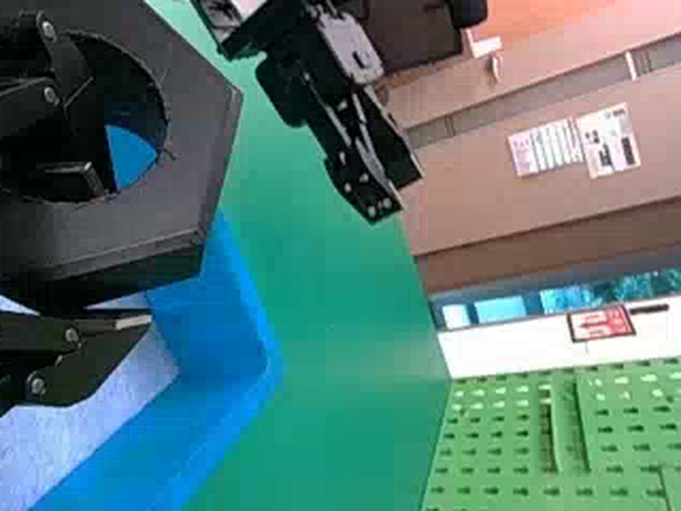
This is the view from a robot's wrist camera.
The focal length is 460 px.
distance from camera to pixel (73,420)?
315 millimeters
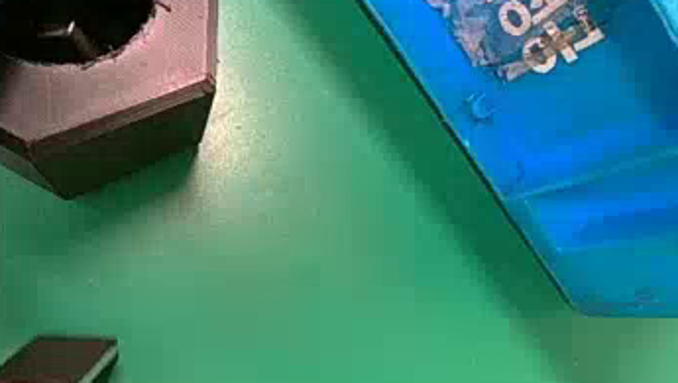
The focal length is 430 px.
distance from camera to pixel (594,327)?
228 millimeters
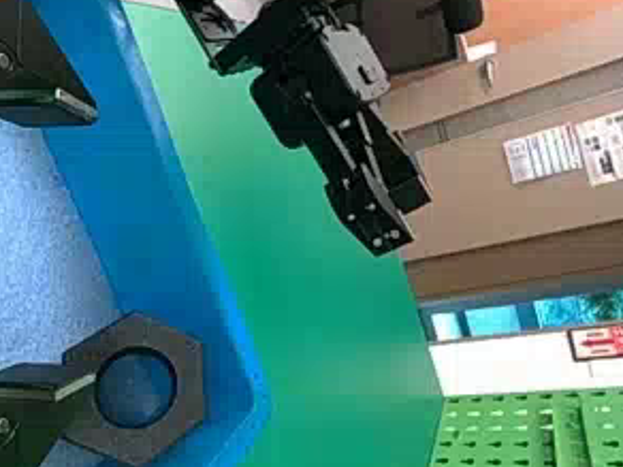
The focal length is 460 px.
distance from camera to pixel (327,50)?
269 millimeters
